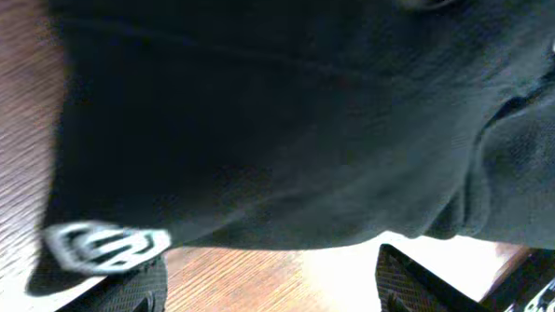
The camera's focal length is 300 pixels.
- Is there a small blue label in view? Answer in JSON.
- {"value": false}
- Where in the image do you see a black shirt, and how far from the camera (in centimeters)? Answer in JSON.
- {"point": [272, 116], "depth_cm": 12.7}
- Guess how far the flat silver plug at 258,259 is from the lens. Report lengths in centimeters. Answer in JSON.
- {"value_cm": null}
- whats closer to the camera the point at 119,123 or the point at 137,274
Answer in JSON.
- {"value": "point at 137,274"}
